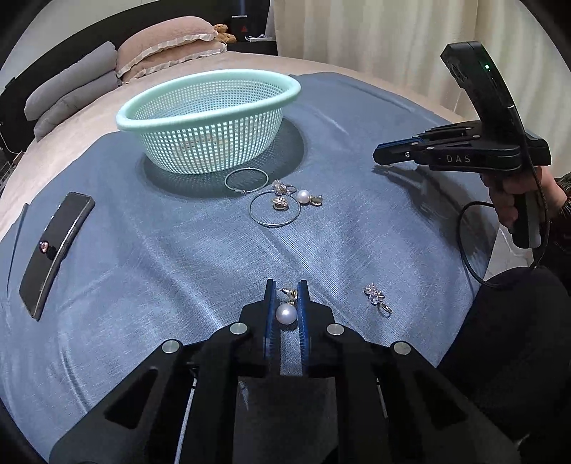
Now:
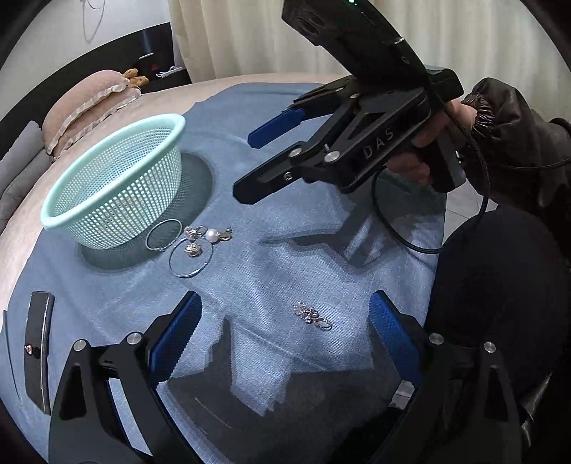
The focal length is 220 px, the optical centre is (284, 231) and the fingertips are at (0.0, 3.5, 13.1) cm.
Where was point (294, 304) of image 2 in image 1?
[367, 284]
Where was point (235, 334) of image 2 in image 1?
[307, 294]
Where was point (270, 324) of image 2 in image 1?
[341, 295]
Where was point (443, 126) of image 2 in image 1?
[532, 188]
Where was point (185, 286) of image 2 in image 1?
[264, 234]
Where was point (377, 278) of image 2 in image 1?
[434, 285]
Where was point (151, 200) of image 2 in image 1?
[240, 145]
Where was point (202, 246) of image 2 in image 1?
[289, 203]
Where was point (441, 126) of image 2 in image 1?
[531, 187]
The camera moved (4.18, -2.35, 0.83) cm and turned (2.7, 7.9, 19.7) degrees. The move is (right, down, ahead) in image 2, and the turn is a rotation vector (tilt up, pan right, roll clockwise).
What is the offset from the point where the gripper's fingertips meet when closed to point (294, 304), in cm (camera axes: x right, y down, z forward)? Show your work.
Same point in image 1: (367, 284)
Lens distortion: too large to triangulate
Estimated depth ≈ 14.2 cm
Right of the camera ≈ 0.7 cm
Down from the camera ≈ 4.9 cm
From the fingertips = (right, down, depth) − fingertips = (0.7, 4.9, 14.2) − (0.0, 3.5, 13.1) = (0.7, 1.4, 1.1) cm
Would the fingertips close on that exact spot? maybe
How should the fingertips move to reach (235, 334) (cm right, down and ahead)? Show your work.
Same point in image 1: (307, 294)
Lens distortion: too large to triangulate
Estimated depth ≈ 12.9 cm
Right of the camera ≈ -3.2 cm
Down from the camera ≈ 6.6 cm
From the fingertips = (right, down, depth) − fingertips = (-3.2, 6.6, 12.9) − (0.0, 3.5, 13.1) = (-3.2, 3.1, -0.2) cm
Would the fingertips close on that exact spot? no
